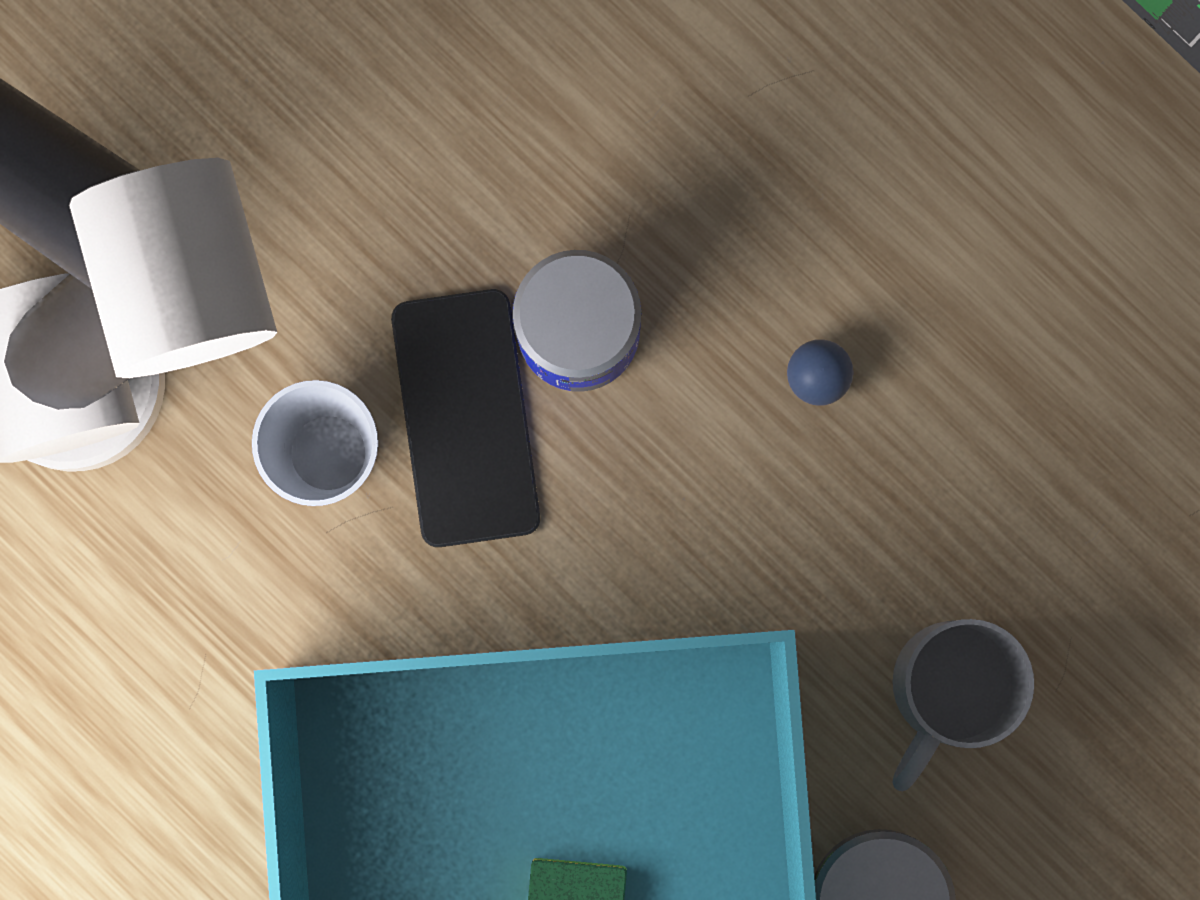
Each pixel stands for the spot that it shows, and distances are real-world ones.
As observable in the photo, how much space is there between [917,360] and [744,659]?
21.0 centimetres

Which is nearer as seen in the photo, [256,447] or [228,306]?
[228,306]

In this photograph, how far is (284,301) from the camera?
202.6 cm

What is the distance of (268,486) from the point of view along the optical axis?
6.624 feet

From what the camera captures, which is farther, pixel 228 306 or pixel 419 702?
pixel 419 702

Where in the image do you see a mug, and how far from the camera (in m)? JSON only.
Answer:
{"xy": [959, 690], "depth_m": 2.006}

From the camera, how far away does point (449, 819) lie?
6.573 feet

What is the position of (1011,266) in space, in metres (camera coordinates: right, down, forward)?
(0.250, -0.112, 2.026)

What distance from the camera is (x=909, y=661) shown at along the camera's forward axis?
1.93 m

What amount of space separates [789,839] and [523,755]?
172 millimetres

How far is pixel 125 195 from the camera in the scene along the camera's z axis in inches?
64.82

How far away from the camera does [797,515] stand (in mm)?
2017

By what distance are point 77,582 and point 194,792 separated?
145 mm

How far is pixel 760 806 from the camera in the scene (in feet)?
6.57

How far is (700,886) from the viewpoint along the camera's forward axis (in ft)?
6.56

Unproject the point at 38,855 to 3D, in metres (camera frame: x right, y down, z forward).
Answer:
(-0.338, 0.244, 2.005)

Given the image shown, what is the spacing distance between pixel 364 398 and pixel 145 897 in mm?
328

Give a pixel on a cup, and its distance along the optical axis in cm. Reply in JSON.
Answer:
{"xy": [314, 443], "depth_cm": 201.7}
